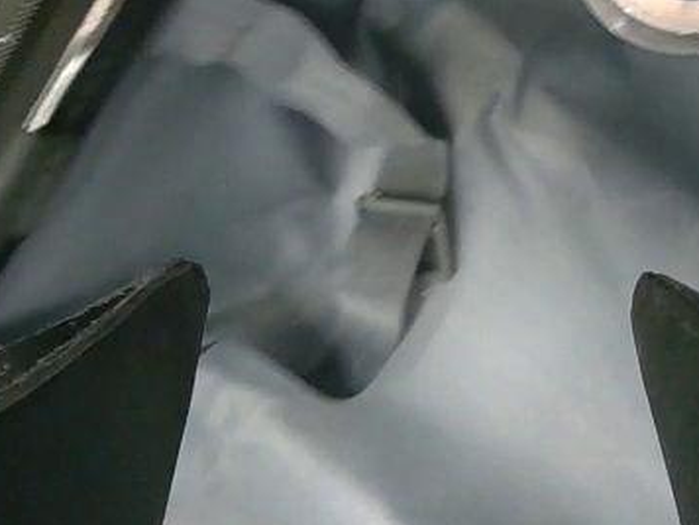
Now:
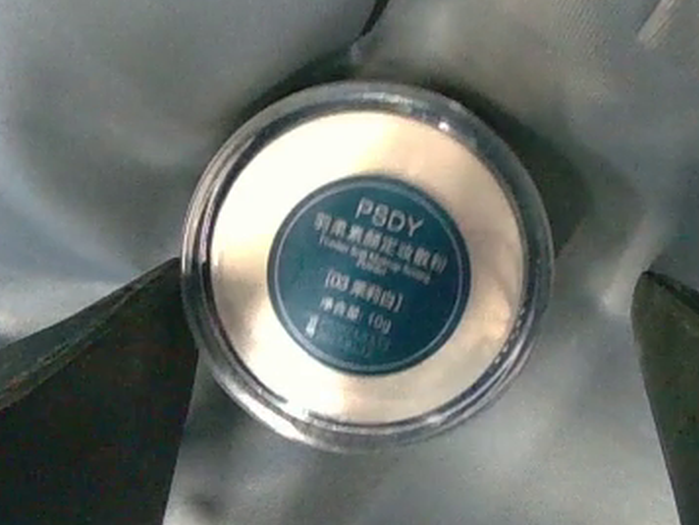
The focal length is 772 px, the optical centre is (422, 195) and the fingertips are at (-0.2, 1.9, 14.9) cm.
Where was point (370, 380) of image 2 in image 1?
[684, 2]
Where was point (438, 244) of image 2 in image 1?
out of view
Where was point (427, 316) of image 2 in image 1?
out of view
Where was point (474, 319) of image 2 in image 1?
out of view
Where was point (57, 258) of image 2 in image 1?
out of view
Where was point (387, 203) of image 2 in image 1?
out of view
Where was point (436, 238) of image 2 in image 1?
out of view
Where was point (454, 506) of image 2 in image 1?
out of view
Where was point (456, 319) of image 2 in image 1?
out of view
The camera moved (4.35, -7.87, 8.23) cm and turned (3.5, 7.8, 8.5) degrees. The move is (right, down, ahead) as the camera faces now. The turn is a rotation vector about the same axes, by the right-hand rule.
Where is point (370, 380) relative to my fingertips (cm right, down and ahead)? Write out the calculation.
Same point in image 1: (684, 2)
Lens distortion: small
Without the rotation = (684, 2) rotated by (-3.5, -7.8, -8.5) degrees = (543, 30)
Shift in y = 30 - 380 = -350 px
Pixels from centre = 30 - 195 = -165 px
Depth = (focal length × move down - pixels from centre × move ahead) / shift = (772 × (-7.87) - (-165) × 8.23) / (-350) = (-6075.64 - (-1357.95)) / (-350) = -4717.69 / (-350) = 13.5 cm
Right of the camera = (x - centre x) × depth / focal length = (370 - 422) × 13.5 / 772 = -0.9 cm
Down from the camera = (y - centre y) × depth / focal length = (380 - 195) × 13.5 / 772 = 3.2 cm
Offset = (right, down, depth) - fingertips = (-0.9, 3.2, 13.5) - (-0.2, 1.9, 14.9) = (-0.7, 1.3, -1.4) cm
Between the fingers? yes
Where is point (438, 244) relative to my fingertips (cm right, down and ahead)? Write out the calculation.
Same point in image 1: out of view, so can't triangulate
Estimated depth ≈ 13.0 cm
Right of the camera = (x - centre x) × depth / focal length = (438 - 422) × 13.0 / 772 = 0.3 cm
Down from the camera = (y - centre y) × depth / focal length = (244 - 195) × 13.0 / 772 = 0.8 cm
Offset = (right, down, depth) - fingertips = (0.3, 0.8, 13.0) - (-0.2, 1.9, 14.9) = (0.5, -1.1, -1.9) cm
Between the fingers? no
